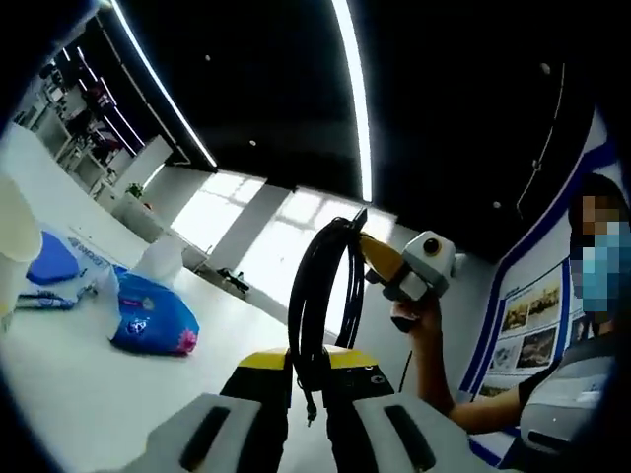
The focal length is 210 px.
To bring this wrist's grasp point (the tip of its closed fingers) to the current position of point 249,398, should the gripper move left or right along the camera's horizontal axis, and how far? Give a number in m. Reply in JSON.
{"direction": "left", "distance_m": 0.020}

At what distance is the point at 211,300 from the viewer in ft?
2.45

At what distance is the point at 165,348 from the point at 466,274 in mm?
2903

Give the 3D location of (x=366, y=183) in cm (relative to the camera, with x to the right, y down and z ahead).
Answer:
(64.1, -76.9, 236.7)

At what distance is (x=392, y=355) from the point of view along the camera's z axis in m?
1.88

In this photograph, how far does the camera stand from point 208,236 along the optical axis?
3.23 m

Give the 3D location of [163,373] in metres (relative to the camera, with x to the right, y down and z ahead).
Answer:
(-0.154, 0.130, 0.143)

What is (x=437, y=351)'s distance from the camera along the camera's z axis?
0.25 m

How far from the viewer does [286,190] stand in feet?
11.20

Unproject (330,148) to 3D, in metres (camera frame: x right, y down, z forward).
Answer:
(0.243, -1.349, 2.596)

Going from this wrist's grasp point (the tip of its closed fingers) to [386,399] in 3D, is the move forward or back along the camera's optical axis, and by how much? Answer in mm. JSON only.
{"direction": "back", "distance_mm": 69}

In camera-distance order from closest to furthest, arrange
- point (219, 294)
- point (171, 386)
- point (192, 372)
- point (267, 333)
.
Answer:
point (171, 386) → point (192, 372) → point (267, 333) → point (219, 294)

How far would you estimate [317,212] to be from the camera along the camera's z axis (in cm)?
311.2

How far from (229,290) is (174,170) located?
176.26 inches

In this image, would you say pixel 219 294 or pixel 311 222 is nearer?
pixel 219 294

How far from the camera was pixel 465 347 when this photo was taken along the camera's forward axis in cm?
167.3

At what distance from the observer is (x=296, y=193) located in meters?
3.42

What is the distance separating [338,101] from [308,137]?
0.78 meters

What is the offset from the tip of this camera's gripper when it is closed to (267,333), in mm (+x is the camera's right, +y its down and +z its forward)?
(-189, 314, 696)

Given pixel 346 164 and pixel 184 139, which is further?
pixel 184 139

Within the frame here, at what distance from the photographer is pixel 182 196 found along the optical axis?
3.92 metres

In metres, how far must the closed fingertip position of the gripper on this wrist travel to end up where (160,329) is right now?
0.19

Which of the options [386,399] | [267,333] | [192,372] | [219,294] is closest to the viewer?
[386,399]

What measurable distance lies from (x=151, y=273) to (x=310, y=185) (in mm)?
3443

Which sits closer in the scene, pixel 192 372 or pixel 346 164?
pixel 192 372

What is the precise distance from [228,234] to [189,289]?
2681 millimetres

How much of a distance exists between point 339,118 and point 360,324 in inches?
94.07
